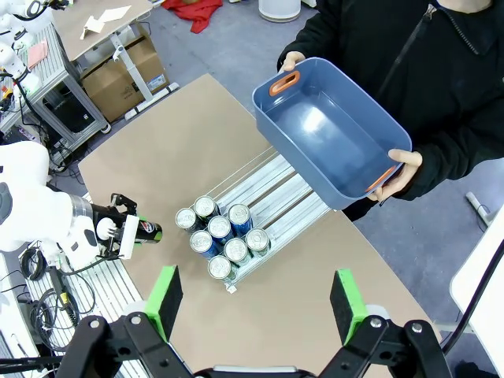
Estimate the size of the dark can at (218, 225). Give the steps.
Actual span ≈ 6.1 cm
Opposite edges: (212, 218), (229, 239)
Span in the image = √((229 − 212)² + (239 − 218)²) = 27 px
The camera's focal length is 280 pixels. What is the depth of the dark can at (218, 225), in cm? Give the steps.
Distance = focal length × actual span / span in the image = 280 × 6.1 / 27 = 63.3 cm
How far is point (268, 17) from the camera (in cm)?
223.7
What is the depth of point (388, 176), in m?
0.47
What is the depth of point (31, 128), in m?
1.69
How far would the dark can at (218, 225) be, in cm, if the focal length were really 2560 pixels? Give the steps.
Distance = focal length × actual span / span in the image = 2560 × 6.1 / 27 = 578.4 cm
